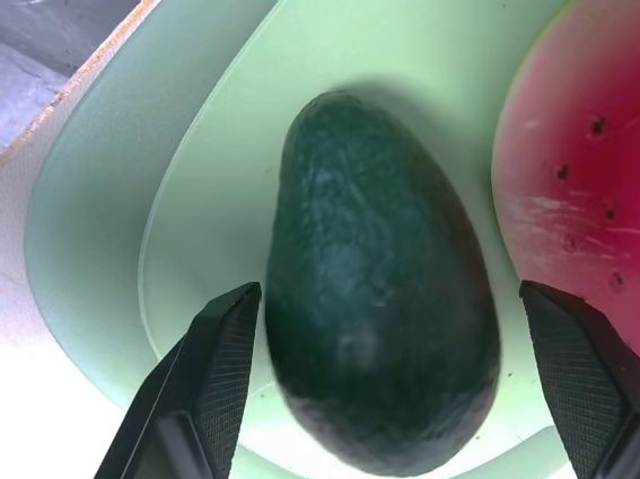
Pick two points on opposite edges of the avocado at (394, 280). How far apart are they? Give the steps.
Real size ≈ 5.8 cm
Opposite edges: (267, 297), (484, 269)
Size in the image = √((484 - 267)² + (297 - 269)²) = 219 px
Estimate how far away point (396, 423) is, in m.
0.106
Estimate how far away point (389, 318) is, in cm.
10.2
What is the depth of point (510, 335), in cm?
16.8
